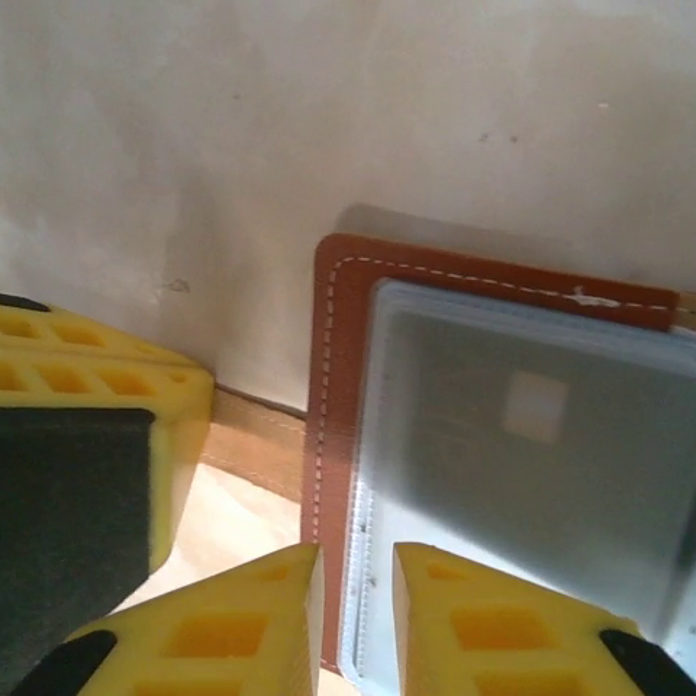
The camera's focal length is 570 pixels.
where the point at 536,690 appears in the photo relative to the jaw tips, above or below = below
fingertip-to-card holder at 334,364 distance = 1.5 inches
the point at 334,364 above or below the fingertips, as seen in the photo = above
